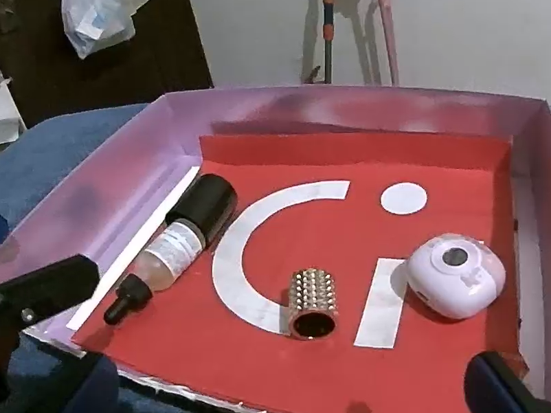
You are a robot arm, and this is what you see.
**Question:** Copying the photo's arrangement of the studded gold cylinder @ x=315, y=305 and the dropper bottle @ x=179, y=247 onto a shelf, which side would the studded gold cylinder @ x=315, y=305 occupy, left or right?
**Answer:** Right.

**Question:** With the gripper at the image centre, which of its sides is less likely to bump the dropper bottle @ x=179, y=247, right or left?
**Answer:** Right.

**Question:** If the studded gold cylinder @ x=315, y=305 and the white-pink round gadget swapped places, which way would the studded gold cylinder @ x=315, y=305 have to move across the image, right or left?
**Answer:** Right.

